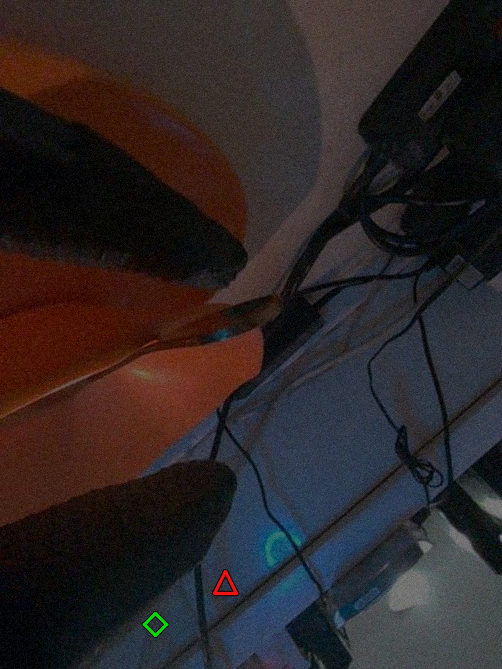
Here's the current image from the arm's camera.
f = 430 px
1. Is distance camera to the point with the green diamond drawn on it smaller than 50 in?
yes
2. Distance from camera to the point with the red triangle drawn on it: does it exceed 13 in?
yes
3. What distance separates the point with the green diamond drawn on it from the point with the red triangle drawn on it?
~3.8 in
